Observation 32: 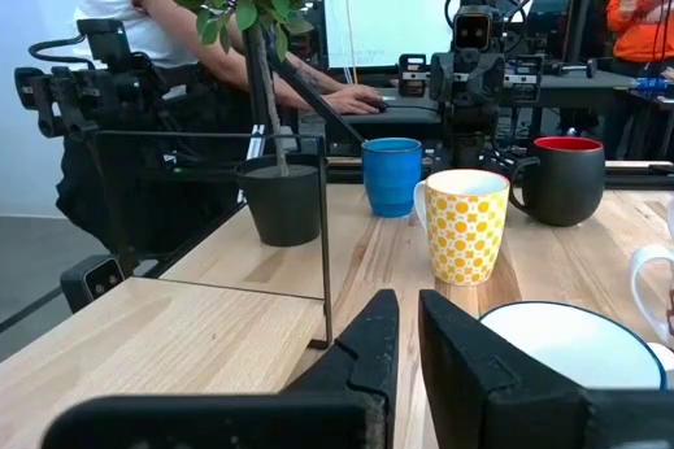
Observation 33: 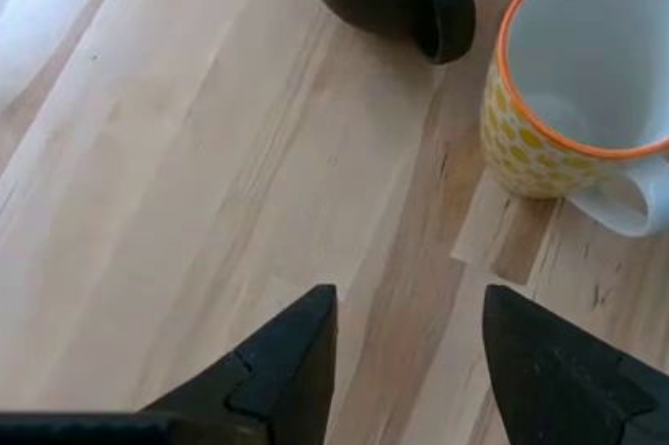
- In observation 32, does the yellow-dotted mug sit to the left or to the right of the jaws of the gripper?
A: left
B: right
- B
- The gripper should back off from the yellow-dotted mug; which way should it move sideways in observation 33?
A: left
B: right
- A
